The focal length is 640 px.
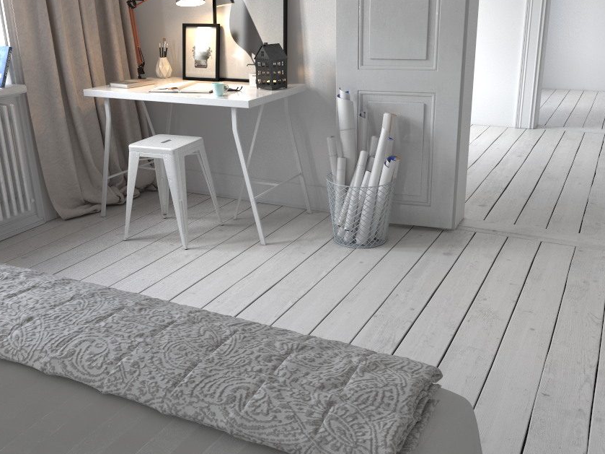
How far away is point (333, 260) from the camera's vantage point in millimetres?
3230

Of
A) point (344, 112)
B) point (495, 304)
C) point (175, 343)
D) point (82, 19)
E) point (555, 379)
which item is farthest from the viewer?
point (82, 19)

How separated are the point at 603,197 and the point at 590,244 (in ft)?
2.98

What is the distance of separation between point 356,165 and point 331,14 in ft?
2.82

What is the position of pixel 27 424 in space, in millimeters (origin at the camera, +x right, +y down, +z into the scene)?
(-493, 353, 1163)

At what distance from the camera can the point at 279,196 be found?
4.07 metres

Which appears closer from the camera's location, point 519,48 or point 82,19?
point 82,19

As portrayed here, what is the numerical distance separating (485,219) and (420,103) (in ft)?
2.79

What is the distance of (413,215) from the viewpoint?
3597 millimetres

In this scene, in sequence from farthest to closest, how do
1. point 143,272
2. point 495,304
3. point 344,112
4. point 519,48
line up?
1. point 519,48
2. point 344,112
3. point 143,272
4. point 495,304

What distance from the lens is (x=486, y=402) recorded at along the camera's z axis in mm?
2107

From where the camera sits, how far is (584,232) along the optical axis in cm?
354

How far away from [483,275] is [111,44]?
102 inches

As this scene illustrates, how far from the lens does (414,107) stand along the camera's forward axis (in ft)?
11.1

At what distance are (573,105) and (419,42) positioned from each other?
15.8ft

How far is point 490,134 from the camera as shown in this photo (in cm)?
592

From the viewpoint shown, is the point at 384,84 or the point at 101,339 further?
the point at 384,84

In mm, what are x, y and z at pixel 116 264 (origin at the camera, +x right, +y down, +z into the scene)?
(-937, 189, 3243)

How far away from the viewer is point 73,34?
12.2ft

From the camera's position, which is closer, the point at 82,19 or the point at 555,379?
the point at 555,379

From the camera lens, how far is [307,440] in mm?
1059

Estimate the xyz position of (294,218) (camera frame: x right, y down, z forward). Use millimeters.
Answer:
(-47, -52, 3856)

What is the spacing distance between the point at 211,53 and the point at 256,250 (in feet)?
4.22
